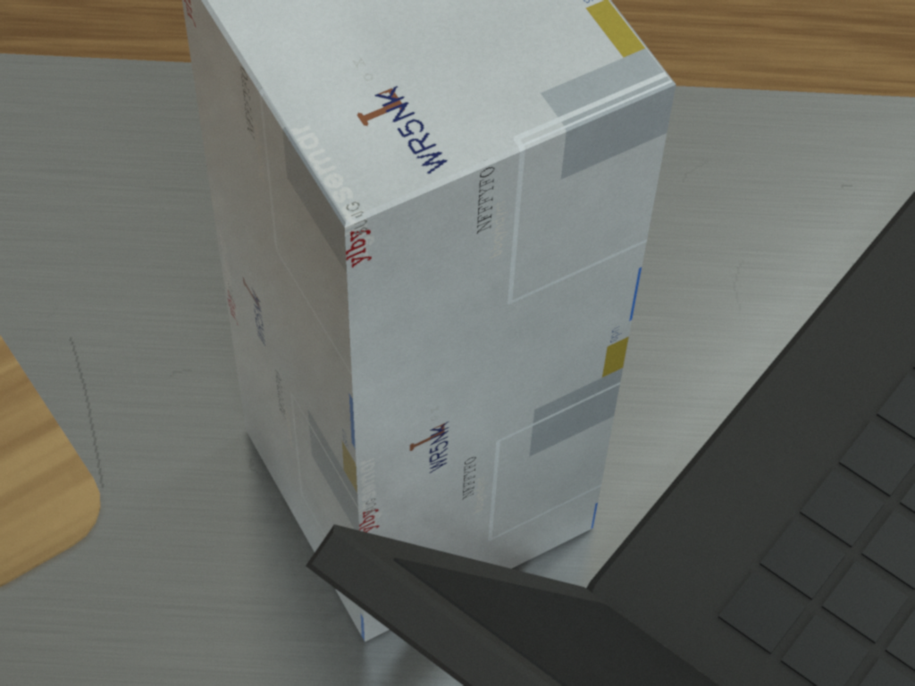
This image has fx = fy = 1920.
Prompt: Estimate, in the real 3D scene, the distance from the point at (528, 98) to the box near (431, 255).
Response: 3.4 cm

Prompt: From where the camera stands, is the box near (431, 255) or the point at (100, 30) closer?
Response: the box near (431, 255)

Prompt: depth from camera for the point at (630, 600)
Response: 48.9 cm

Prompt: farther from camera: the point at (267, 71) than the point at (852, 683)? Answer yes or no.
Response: no

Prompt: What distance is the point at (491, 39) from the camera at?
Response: 35.8 cm

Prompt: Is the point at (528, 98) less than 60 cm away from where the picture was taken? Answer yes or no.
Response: yes

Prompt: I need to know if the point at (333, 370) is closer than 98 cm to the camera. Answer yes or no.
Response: yes

